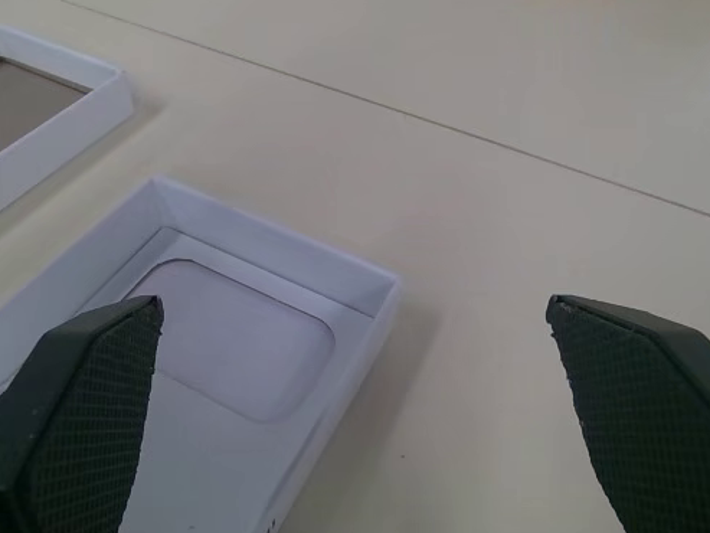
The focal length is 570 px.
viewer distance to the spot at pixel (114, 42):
28.2 cm
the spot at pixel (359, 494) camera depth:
13.9 cm
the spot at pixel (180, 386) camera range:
15.7 cm
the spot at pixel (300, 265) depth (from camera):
18.3 cm
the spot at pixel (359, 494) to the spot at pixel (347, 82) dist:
19.1 cm
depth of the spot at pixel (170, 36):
28.8 cm
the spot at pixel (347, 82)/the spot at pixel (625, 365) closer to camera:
the spot at pixel (625, 365)
